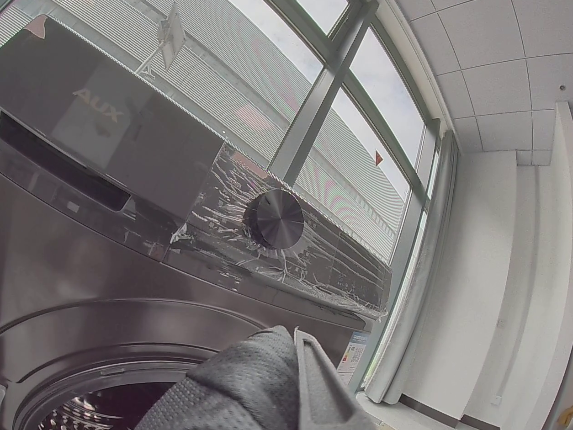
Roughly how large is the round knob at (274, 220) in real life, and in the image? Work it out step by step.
Actual size ≈ 5.6 cm
Edge pixels: (274, 189), (274, 248)
Size in the image = 248 - 189 = 59 px
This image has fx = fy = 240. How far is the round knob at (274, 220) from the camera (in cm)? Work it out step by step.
Depth = focal length · actual size / size in the image = 240 · 5.6 / 59 = 22.8 cm
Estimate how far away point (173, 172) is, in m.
0.176
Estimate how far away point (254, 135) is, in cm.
115.5
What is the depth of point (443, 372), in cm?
163.1
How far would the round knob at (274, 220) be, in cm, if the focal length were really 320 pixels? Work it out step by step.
Depth = focal length · actual size / size in the image = 320 · 5.6 / 59 = 30.4 cm
